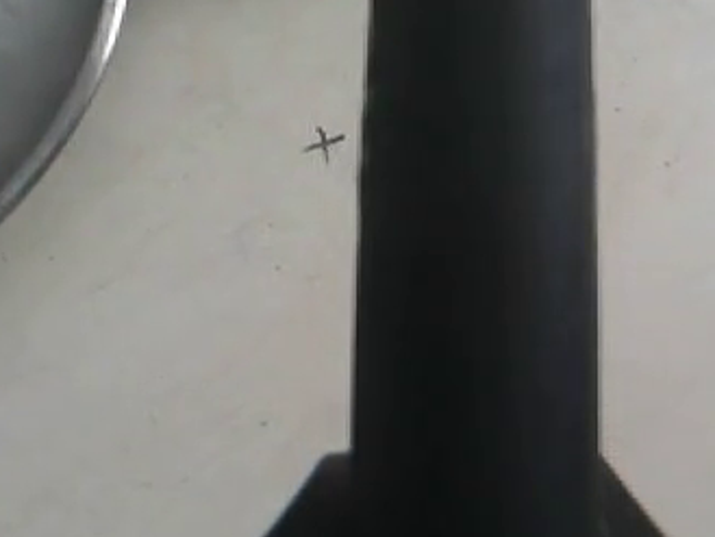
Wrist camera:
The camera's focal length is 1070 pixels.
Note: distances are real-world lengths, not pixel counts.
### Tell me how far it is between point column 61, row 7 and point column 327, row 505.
19 centimeters

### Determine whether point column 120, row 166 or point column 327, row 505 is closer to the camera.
Point column 327, row 505

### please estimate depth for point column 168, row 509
23 centimeters

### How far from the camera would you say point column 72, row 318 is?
24 centimeters

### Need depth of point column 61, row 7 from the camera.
25 centimeters

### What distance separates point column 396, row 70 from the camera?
8 centimeters

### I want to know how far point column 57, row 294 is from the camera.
24 centimeters

